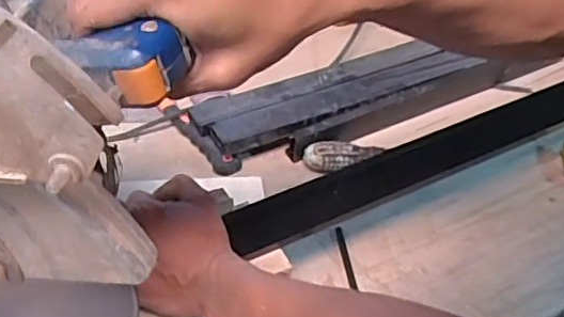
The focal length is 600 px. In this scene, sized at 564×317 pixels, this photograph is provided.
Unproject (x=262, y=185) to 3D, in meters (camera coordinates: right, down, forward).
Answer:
(-0.027, 0.032, 0.743)

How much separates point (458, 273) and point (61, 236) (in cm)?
49.0

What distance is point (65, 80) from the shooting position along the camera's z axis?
0.240m

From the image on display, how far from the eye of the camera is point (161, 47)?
0.913 feet

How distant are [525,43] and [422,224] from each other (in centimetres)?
34.8

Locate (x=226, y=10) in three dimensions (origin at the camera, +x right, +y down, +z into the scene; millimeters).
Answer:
(-27, -72, 288)

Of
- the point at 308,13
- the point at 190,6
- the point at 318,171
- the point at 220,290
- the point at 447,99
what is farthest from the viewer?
the point at 447,99

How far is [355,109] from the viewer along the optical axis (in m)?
0.786

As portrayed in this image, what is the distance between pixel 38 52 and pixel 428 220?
57.4 cm

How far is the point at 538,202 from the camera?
76.8cm

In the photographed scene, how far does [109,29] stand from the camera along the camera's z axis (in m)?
0.284

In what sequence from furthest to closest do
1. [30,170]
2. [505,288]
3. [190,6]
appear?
[505,288] > [190,6] > [30,170]

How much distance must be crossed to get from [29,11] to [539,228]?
0.618 metres

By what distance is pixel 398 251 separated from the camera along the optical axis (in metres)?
0.698

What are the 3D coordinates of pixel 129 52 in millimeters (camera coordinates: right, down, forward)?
(-71, -49, 271)

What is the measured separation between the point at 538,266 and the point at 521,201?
9.2 cm

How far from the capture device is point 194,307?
49.1 cm

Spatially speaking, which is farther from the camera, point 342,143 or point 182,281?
point 342,143

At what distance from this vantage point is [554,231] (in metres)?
0.740

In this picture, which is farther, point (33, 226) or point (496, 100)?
point (496, 100)

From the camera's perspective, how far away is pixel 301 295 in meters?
0.411

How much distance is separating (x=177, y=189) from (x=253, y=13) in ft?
0.888

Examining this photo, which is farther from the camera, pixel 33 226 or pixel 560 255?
pixel 560 255
